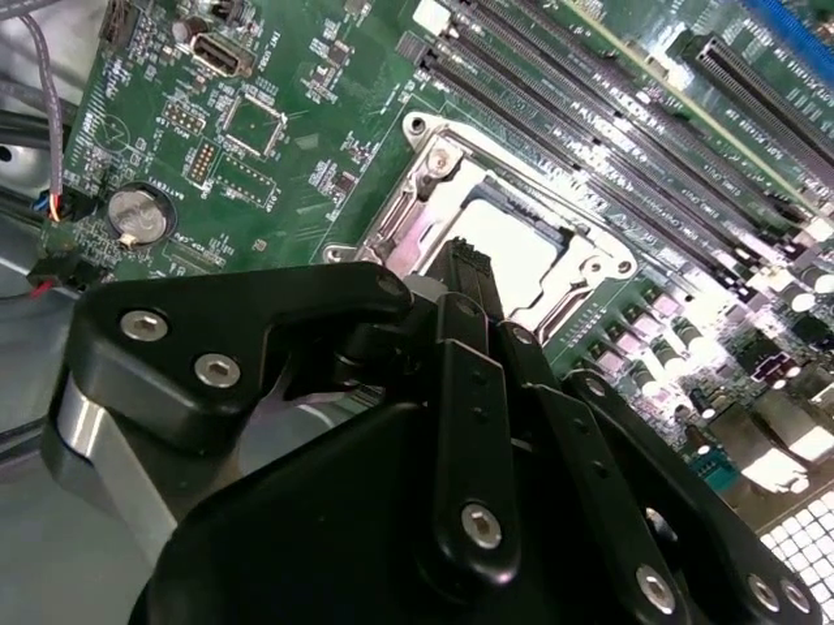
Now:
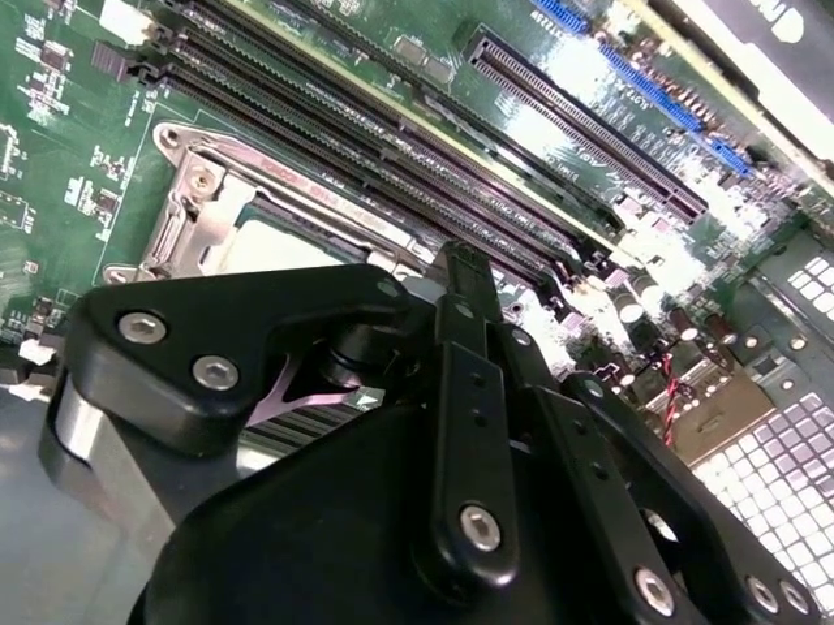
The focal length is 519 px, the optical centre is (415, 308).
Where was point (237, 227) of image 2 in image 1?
[462, 207]
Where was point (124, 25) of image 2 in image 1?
[433, 18]
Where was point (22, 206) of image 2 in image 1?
[271, 186]
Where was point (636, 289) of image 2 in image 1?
[806, 280]
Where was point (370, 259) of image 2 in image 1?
[572, 242]
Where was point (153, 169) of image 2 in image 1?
[393, 154]
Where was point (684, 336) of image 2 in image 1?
out of view
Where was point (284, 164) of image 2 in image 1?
[512, 150]
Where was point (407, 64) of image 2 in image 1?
[634, 62]
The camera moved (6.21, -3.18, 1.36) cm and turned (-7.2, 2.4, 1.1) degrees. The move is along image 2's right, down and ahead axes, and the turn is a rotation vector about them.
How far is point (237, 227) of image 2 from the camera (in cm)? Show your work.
In image 1: (462, 207)
Lens distortion: small
Corrected for the turn = (462, 207) rotated by (7.2, -2.4, -1.1) degrees = (439, 137)
Disparity in x = 439 - 237 = 202 px
Pixels from centre = 439 - 415 = 24 px
Depth = (focal length × move right - pixels from centre × move ahead) / disparity = (519 × 6.21 - 24 × 1.36) / 202 = (3222.99 - 32.64) / 202 = 3190.35 / 202 = 15.8 cm
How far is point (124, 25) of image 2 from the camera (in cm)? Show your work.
In image 1: (433, 18)
Lens distortion: small
Corrected for the turn = (433, 18) rotated by (7.2, -2.4, -1.1) degrees = (405, -75)
Disparity in x = 405 - 124 = 281 px
Pixels from centre = 405 - 415 = -10 px
Depth = (focal length × move right - pixels from centre × move ahead) / disparity = (519 × 6.21 - (-10) × 1.36) / 281 = (3222.99 - (-13.6)) / 281 = 3236.59 / 281 = 11.5 cm
